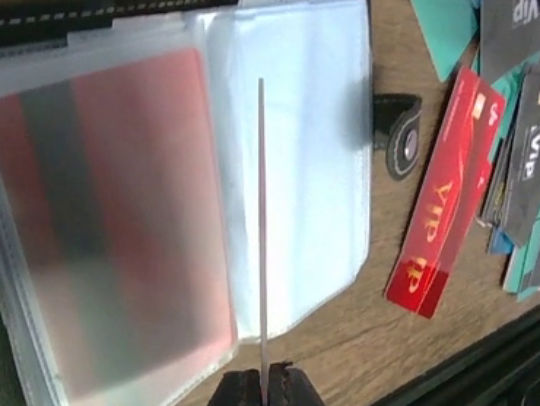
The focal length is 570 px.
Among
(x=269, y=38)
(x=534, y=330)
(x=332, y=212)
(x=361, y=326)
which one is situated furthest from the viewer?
(x=534, y=330)

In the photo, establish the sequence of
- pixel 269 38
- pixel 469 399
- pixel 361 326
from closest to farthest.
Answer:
pixel 269 38 < pixel 361 326 < pixel 469 399

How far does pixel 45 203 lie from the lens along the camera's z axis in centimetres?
11.3

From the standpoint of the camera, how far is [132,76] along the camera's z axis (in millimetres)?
122

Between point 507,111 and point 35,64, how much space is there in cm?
25.0

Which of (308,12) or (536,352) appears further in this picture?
(536,352)

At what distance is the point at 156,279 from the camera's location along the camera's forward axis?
0.453 ft

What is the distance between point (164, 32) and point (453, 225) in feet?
0.638

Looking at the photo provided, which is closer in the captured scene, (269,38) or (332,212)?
(269,38)

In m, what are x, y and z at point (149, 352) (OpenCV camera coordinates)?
(-0.030, 0.037, 0.142)

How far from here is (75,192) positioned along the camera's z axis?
0.383ft

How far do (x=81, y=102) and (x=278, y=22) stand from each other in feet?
0.199

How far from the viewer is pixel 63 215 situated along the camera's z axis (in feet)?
0.380

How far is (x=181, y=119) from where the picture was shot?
13.4 centimetres

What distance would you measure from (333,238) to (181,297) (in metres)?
0.065

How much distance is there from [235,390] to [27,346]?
0.178ft

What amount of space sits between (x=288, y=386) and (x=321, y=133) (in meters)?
0.103

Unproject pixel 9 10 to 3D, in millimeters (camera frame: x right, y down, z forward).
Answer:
(-52, -38, 112)

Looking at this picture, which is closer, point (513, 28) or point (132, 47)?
point (132, 47)

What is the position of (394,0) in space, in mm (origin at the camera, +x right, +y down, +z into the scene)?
(45, -73, 206)

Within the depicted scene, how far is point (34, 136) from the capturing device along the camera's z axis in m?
0.108

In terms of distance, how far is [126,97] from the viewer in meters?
0.121

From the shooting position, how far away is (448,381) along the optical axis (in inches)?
13.48
